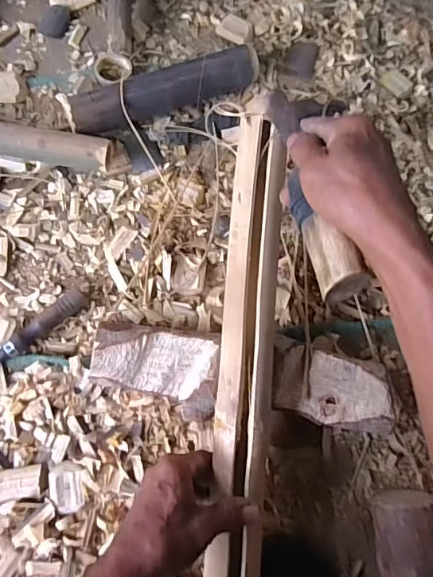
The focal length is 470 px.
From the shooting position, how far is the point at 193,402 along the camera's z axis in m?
0.517

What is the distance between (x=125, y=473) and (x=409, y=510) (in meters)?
0.286

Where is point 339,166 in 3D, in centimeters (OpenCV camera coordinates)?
(8.8, -9.0, 34.0)

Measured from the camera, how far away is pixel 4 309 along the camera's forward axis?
1.807ft

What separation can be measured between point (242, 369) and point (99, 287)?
8.40 inches

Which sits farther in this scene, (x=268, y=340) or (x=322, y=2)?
(x=322, y=2)

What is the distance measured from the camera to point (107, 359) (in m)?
0.499

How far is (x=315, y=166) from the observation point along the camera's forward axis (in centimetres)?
35.2

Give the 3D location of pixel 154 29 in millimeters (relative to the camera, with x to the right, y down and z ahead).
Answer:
(-94, -397, 672)

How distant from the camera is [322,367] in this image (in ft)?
1.731

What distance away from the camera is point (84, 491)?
0.515 m

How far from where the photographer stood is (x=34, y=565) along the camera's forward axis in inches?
19.62

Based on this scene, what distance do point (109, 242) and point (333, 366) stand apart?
0.302 metres

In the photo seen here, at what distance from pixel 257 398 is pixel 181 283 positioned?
16.9 centimetres

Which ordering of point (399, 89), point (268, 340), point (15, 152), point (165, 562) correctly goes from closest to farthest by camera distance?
point (165, 562), point (268, 340), point (15, 152), point (399, 89)

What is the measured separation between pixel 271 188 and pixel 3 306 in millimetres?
347

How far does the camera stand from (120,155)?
0.616 meters

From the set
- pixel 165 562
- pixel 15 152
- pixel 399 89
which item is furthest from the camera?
pixel 399 89

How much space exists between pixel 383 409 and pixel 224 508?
191mm

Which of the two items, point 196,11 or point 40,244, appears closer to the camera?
point 40,244

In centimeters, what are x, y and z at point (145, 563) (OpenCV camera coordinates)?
(-5.8, 21.6, 39.0)

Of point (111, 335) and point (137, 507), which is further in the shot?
point (111, 335)

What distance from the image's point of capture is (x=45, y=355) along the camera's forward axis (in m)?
0.552
